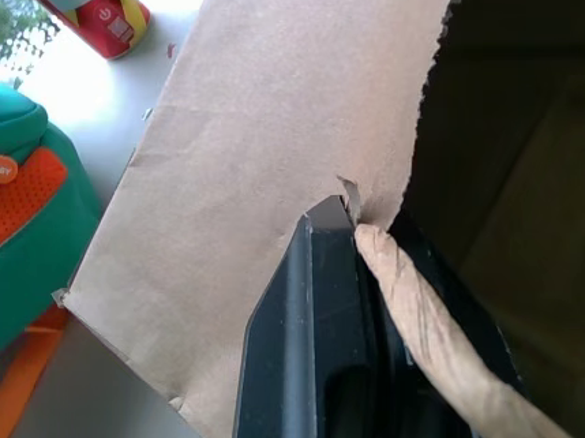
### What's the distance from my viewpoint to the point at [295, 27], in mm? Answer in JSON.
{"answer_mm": 127}

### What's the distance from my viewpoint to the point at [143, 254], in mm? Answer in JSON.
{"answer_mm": 134}

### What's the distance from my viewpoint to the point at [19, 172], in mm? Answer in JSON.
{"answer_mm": 289}

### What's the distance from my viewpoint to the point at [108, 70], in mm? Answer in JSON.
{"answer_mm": 457}

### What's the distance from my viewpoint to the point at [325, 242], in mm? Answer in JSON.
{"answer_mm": 73}

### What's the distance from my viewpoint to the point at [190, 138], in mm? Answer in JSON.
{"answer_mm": 138}

